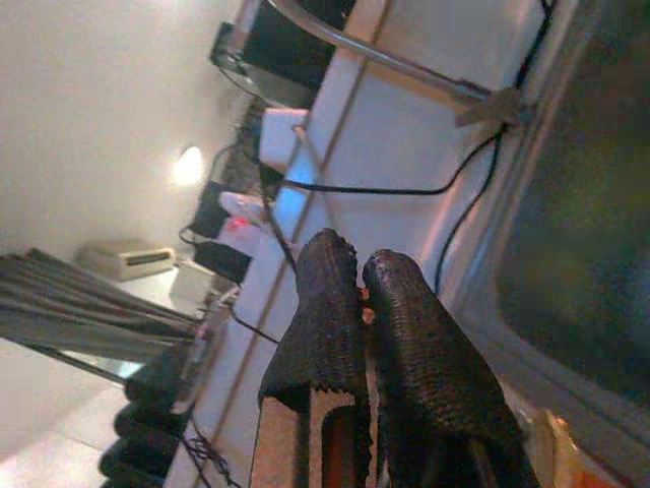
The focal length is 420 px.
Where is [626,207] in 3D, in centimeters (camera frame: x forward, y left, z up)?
(41.4, -30.2, 4.0)

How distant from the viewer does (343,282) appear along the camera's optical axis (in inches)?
3.20

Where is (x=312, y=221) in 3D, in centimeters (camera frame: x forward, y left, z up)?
(51.1, 2.0, 3.2)

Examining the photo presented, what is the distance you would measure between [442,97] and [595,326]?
1.008ft

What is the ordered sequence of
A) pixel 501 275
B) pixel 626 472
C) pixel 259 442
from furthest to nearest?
pixel 501 275
pixel 626 472
pixel 259 442

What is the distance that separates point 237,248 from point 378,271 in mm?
502

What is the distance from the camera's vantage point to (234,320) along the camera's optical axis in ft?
1.68

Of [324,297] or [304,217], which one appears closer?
[324,297]

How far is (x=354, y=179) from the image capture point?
512mm

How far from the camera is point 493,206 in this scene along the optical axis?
18.24 inches

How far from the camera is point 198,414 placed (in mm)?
521

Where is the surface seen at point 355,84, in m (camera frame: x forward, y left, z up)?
(0.503, -0.034, 0.199)

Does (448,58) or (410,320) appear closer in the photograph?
(410,320)

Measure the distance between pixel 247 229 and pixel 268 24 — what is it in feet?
0.97

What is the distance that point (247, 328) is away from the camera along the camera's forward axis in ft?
1.69

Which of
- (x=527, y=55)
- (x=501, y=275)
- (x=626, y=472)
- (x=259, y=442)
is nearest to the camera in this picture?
(x=259, y=442)

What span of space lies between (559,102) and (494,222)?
0.14 m

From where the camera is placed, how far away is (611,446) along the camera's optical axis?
20.4 cm

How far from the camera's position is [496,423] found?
0.06 meters

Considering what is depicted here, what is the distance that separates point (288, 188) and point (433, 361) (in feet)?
1.46

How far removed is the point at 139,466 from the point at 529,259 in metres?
0.60

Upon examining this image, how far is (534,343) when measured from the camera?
1.042 ft

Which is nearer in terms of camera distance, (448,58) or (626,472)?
(626,472)
